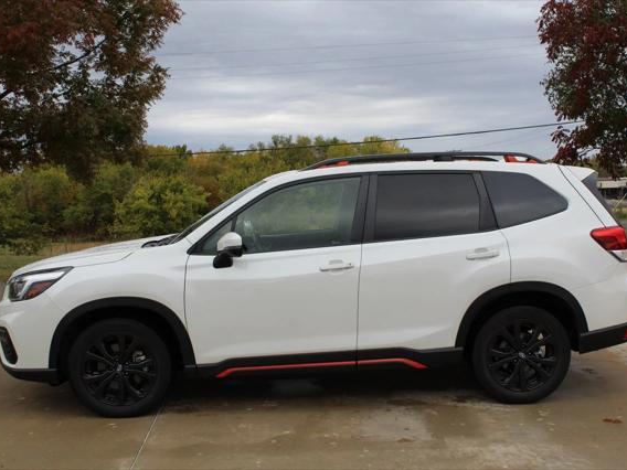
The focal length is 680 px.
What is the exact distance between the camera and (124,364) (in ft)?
15.8

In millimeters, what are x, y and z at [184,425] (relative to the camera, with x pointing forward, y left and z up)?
(4722, 893, -1322)

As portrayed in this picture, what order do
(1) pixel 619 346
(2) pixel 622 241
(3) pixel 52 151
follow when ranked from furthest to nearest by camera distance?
(3) pixel 52 151, (1) pixel 619 346, (2) pixel 622 241

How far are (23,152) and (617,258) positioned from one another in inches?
321

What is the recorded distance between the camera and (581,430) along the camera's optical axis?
4491 millimetres

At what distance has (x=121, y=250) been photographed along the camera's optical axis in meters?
5.08

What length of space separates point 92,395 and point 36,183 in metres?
63.7

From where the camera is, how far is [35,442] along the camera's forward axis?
4.48m

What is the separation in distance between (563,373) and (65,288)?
3.64m

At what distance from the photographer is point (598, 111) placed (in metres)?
10.3

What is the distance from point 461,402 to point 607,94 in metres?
7.04

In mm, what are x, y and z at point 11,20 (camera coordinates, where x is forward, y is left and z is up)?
(6816, 3013, 2143)

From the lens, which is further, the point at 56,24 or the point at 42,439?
the point at 56,24

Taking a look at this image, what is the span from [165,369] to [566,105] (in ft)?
27.4

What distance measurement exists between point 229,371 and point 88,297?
1.10 m

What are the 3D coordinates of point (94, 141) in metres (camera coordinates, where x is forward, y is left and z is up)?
(9.58, 3.08, 1.31)

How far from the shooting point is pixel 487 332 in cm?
494

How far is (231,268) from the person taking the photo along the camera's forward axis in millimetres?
4776

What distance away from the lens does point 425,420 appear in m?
4.71

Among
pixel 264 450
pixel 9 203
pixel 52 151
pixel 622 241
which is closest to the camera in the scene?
pixel 264 450

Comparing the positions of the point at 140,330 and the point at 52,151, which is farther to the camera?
the point at 52,151

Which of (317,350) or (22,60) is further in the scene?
(22,60)

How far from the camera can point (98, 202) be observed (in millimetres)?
69429
